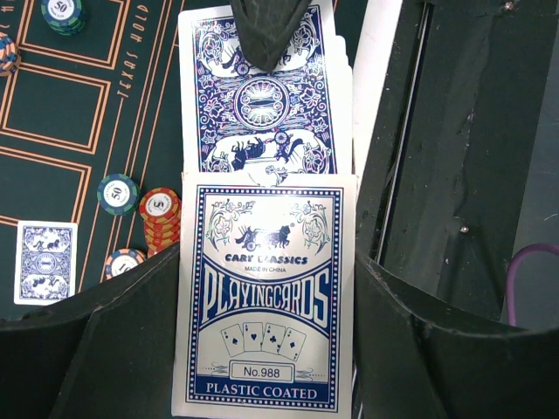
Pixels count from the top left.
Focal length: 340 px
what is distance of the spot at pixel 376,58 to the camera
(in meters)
0.364 metres
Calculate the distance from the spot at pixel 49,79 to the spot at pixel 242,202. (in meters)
0.352 metres
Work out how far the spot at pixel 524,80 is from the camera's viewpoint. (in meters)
0.364 metres
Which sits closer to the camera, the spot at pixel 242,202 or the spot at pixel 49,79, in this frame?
the spot at pixel 242,202
